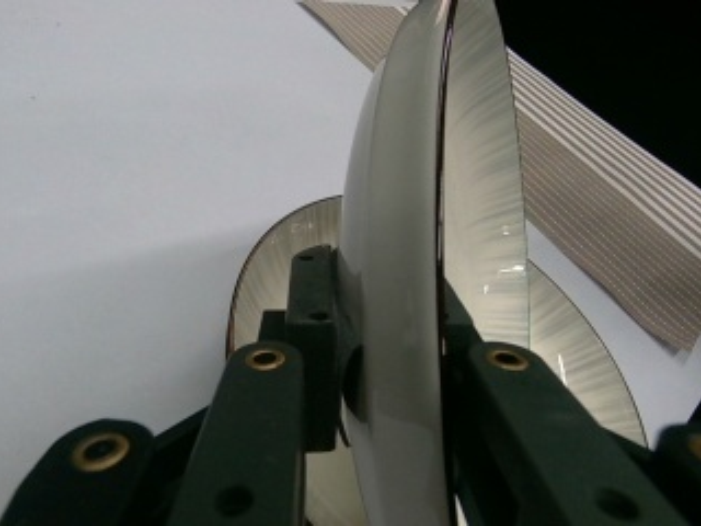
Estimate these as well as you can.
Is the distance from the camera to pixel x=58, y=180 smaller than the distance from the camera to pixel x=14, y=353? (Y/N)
N.
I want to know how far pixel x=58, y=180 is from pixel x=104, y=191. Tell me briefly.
Straight-line distance, pixel x=58, y=180 to pixel x=104, y=191: 0.9 inches.
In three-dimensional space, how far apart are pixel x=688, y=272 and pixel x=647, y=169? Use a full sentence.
distance from pixel x=688, y=272 to pixel x=647, y=169 is roughly 6.5 inches
